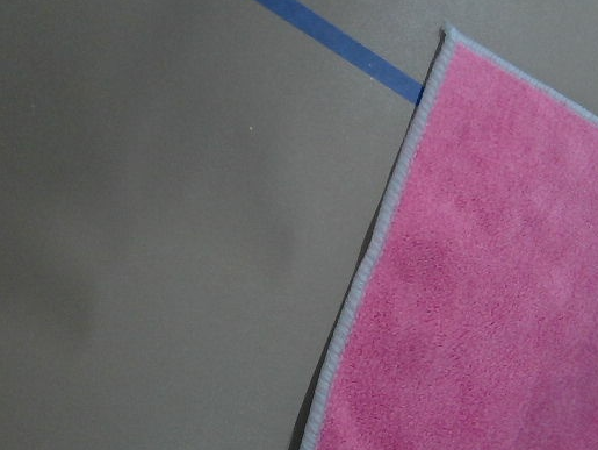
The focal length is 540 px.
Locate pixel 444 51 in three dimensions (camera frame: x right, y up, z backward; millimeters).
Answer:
(69, 83, -255)

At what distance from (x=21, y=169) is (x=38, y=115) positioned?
20 millimetres

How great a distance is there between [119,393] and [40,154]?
0.309ft

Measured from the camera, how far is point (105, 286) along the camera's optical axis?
0.206 m

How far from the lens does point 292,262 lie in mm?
232

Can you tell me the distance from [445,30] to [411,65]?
0.086 ft

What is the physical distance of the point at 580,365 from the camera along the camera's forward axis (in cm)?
28.6

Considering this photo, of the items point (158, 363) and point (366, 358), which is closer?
point (158, 363)

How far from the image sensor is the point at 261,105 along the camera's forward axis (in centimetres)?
22.5

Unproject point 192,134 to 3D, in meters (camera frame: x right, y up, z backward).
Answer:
(-0.042, 0.036, -0.215)

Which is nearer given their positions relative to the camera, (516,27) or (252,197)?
(252,197)

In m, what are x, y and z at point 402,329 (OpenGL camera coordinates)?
(0.048, -0.049, -0.250)

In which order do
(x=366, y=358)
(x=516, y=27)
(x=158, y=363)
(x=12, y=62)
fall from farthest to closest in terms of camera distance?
1. (x=516, y=27)
2. (x=366, y=358)
3. (x=158, y=363)
4. (x=12, y=62)

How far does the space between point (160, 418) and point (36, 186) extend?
0.100m

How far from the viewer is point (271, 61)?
0.226m

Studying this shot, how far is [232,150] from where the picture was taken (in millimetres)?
221

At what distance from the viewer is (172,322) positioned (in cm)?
21.5

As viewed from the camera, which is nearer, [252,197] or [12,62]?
[12,62]

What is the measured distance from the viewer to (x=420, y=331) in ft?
0.827

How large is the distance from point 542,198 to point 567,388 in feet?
0.337

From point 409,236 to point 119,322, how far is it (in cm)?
13.1

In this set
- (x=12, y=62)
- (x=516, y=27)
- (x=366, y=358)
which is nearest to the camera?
(x=12, y=62)

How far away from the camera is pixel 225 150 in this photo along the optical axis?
0.221 m
